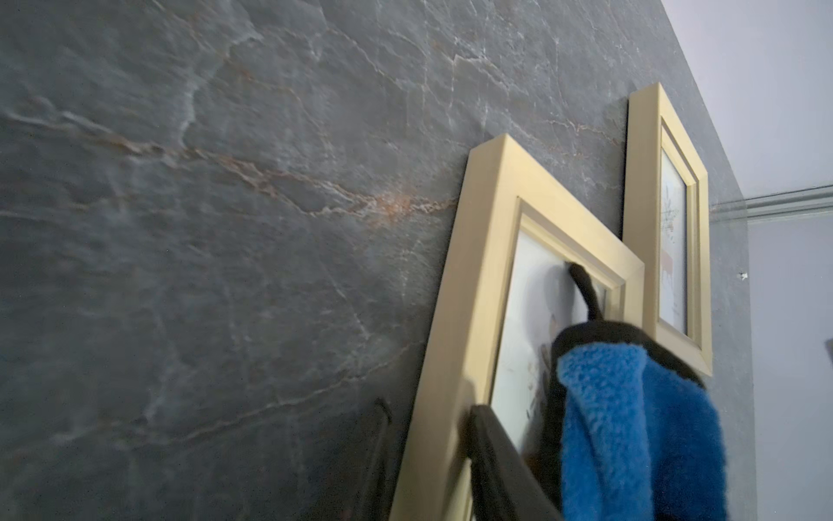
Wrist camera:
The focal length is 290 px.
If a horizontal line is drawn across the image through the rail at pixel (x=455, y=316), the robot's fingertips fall below it.
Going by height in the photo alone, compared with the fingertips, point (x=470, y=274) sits higher.
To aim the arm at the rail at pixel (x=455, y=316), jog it 1 cm right and 2 cm up.
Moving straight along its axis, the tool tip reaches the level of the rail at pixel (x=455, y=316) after 2 cm.
